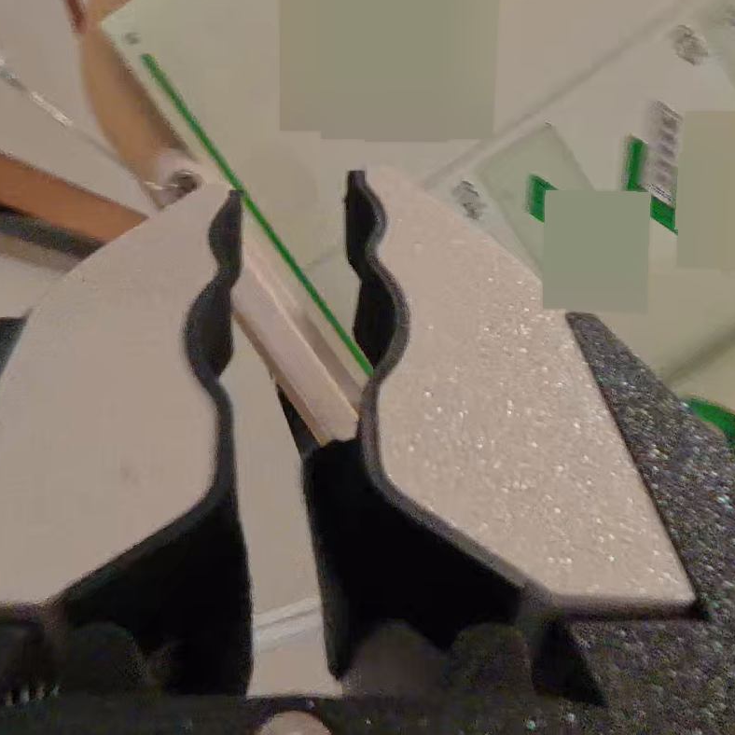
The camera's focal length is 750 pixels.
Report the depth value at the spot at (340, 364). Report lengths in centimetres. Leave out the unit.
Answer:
23.8
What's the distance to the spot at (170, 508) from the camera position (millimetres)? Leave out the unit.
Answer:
72
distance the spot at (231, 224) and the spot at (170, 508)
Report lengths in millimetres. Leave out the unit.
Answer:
58
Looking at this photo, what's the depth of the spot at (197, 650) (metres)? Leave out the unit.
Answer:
0.307
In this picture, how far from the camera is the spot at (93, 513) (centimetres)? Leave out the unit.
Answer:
7.2
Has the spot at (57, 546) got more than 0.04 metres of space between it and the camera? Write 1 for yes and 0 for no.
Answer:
1
